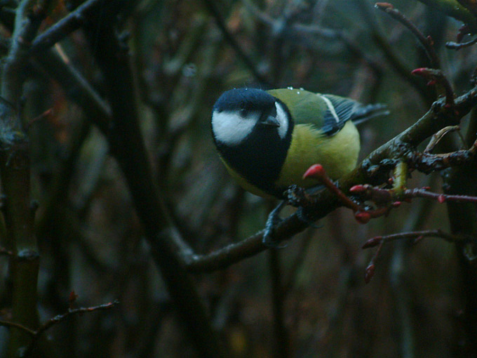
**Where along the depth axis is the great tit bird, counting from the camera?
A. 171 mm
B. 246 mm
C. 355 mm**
C

